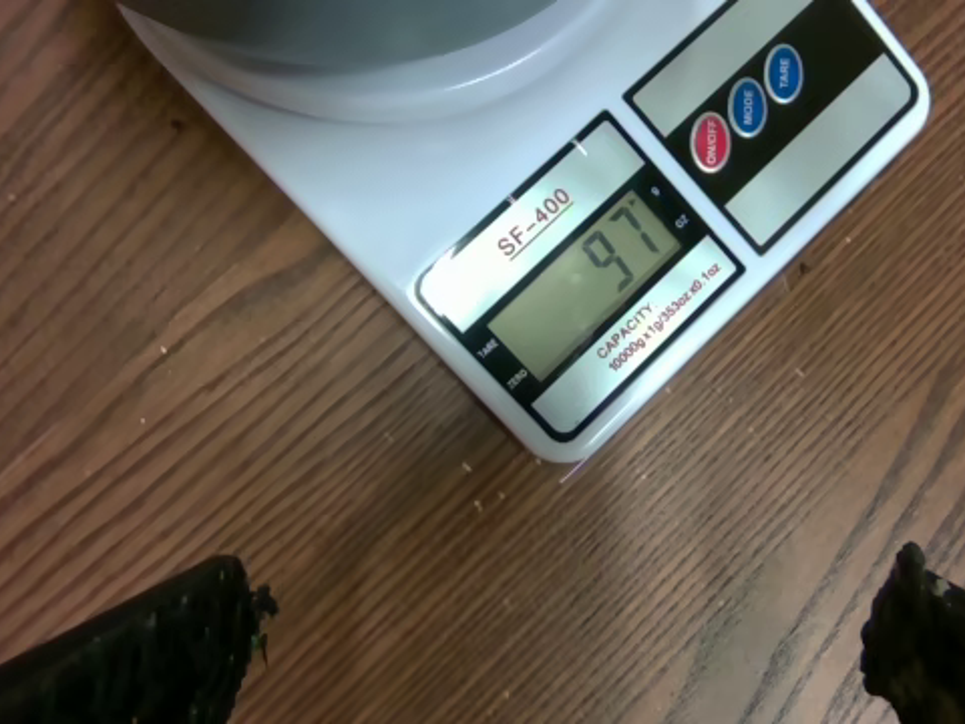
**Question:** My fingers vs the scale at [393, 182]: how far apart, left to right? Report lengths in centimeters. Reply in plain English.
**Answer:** From here, 4.5 cm left.

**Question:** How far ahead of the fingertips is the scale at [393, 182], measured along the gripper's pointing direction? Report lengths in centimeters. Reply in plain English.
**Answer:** Roughly 9.4 cm.

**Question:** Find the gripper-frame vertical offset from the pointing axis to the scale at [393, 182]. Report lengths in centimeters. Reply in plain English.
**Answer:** Jog 4.2 cm up.

